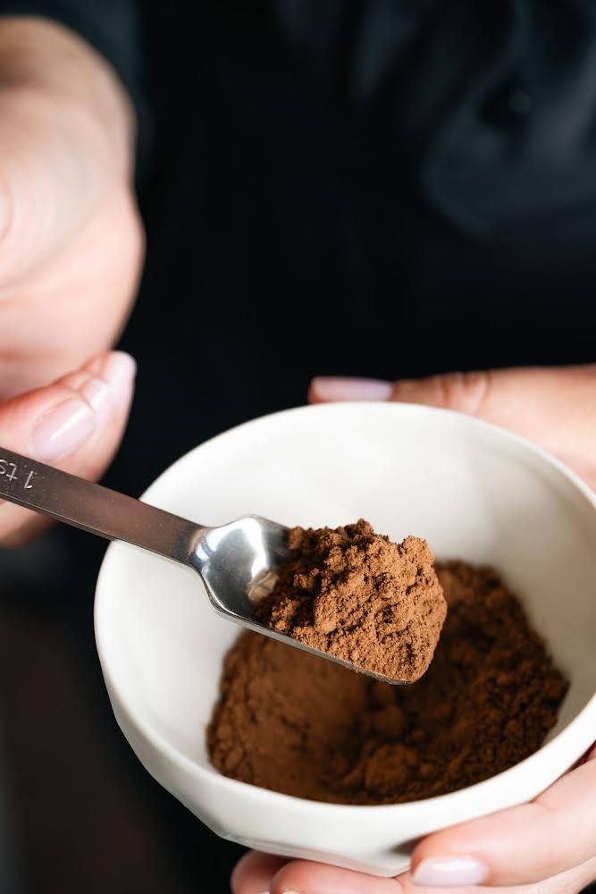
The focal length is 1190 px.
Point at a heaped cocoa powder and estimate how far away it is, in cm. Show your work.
Pixel: (392, 722)
Opposite edges: (210, 749), (556, 671)
Size in the image = √((556 - 210)² + (749 - 671)²) = 355 px
True size ≈ 6.3 cm
Depth = focal length · true size / size in the image = 1190 · 6.3 / 355 = 21.1 cm
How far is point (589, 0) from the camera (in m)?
0.259
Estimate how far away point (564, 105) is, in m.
0.267
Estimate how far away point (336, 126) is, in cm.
30.1
